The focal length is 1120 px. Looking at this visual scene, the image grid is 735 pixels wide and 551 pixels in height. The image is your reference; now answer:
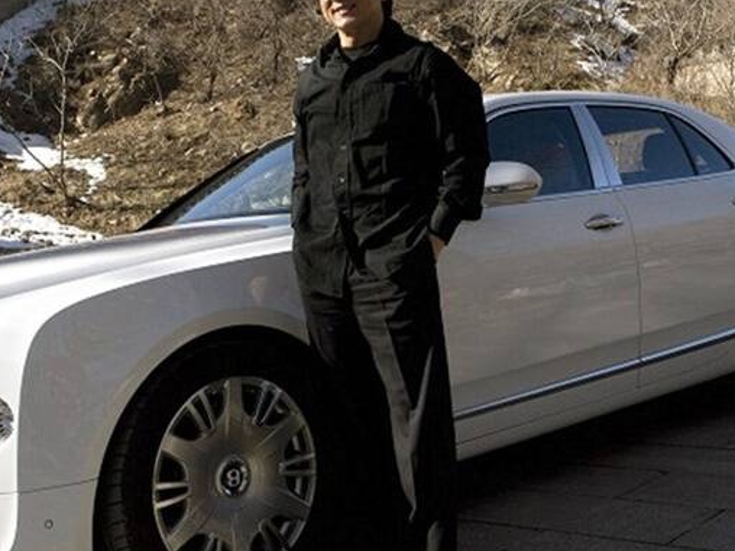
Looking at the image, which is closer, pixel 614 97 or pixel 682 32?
pixel 614 97

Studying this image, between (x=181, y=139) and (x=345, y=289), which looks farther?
(x=181, y=139)

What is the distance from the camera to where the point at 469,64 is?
32389 millimetres

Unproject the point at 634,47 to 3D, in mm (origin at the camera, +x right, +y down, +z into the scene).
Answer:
(7790, -6684, 33161)

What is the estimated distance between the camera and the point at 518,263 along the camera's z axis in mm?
3967

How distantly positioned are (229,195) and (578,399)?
1.55m

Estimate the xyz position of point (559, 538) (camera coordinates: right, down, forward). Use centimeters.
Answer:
(65, 90, 388)

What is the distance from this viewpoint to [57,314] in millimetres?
2924

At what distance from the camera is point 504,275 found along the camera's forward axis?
3.91 m

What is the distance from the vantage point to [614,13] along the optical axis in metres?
35.4

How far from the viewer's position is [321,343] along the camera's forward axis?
3.21 metres

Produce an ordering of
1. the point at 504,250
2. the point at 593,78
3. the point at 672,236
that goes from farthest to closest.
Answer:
1. the point at 593,78
2. the point at 672,236
3. the point at 504,250

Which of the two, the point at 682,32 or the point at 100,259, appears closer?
the point at 100,259

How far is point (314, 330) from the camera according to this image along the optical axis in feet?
10.6

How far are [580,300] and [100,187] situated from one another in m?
23.4

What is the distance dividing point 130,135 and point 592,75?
12.8 meters

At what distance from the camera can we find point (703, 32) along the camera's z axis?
28.6 m

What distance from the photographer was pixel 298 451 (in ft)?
11.1

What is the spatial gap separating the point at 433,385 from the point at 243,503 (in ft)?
2.25

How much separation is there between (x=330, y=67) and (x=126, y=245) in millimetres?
1062

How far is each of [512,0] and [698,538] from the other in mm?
30296

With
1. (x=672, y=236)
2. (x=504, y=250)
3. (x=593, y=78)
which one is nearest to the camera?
(x=504, y=250)

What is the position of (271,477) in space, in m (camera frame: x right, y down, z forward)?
(-0.29, 0.60, 3.33)
